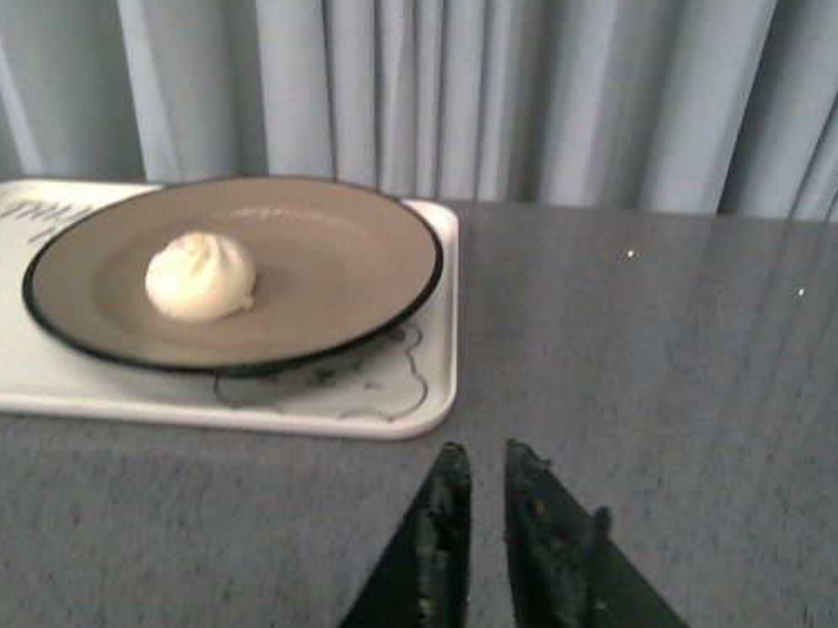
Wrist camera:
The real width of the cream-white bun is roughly 2.3 inches.
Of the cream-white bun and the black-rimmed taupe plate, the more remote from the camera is the black-rimmed taupe plate.
